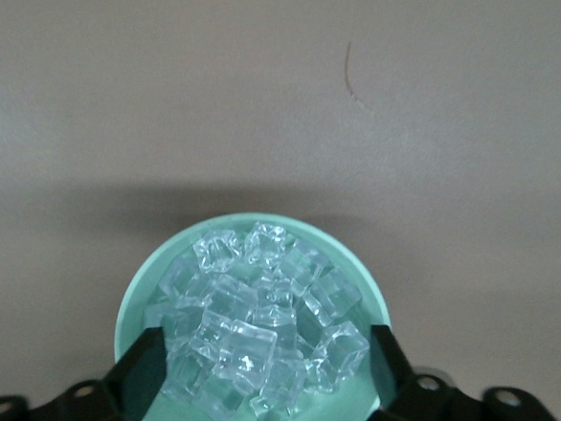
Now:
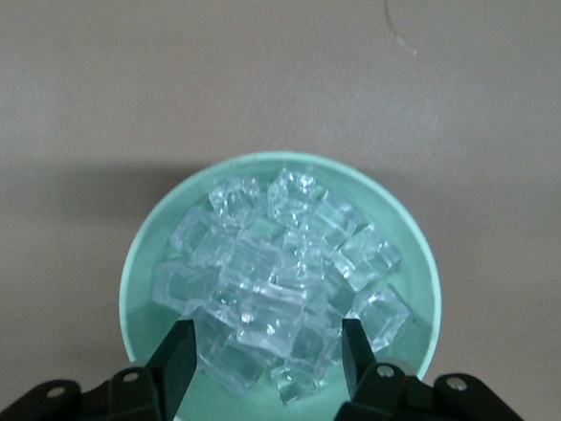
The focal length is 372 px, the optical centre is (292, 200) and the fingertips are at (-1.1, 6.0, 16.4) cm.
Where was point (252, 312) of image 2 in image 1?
[230, 350]
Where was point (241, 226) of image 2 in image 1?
[222, 271]
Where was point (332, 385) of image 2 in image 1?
[306, 411]
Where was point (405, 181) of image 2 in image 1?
[368, 225]
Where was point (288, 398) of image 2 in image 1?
out of view
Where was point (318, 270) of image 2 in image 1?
[288, 310]
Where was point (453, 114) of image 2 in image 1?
[408, 167]
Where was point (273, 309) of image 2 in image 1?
[248, 347]
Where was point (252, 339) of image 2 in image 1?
[230, 373]
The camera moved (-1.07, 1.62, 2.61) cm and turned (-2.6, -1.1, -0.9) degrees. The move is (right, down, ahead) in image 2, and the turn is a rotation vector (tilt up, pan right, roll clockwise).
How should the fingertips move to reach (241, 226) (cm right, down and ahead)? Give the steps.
Same point in image 1: (222, 271)
Lens distortion: small
Corrected for the turn = (222, 271) rotated by (2.6, 1.1, 0.9) degrees = (229, 252)
Disparity in y = 252 - 226 = 26 px
Pixels from centre = 252 - 200 = 52 px
Depth = (focal length * move down - pixels from centre * move ahead) / disparity = (372 * 1.62 - 52 * 2.61) / 26 = (602.64 - 135.72) / 26 = 466.92 / 26 = 18.0 cm
Right of the camera = (x - centre x) * depth / focal length = (241 - 292) * 18.0 / 372 = -2.5 cm
Down from the camera = (y - centre y) * depth / focal length = (226 - 200) * 18.0 / 372 = 1.3 cm
From the fingertips = (right, down, depth) - fingertips = (-2.5, 1.3, 18.0) - (-1.1, 6.0, 16.4) = (-1.4, -4.7, 1.6) cm
Between the fingers? no
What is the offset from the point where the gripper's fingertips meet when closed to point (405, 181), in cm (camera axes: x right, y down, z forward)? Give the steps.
Same point in image 1: (368, 225)
Lens distortion: small
Corrected for the turn = (368, 225) rotated by (2.6, 1.1, 0.9) degrees = (375, 209)
Disparity in x = 375 - 405 = -30 px
Pixels from centre = 375 - 292 = 83 px
Depth = (focal length * move right - pixels from centre * move ahead) / disparity = (372 * (-1.07) - 83 * 2.61) / (-30) = (-398.04 - 216.63) / (-30) = -614.67 / (-30) = 20.5 cm
Right of the camera = (x - centre x) * depth / focal length = (405 - 292) * 20.5 / 372 = 6.2 cm
Down from the camera = (y - centre y) * depth / focal length = (181 - 200) * 20.5 / 372 = -1.0 cm
From the fingertips = (right, down, depth) - fingertips = (6.2, -1.0, 20.5) - (-1.1, 6.0, 16.4) = (7.3, -7.0, 4.1) cm
Between the fingers? no
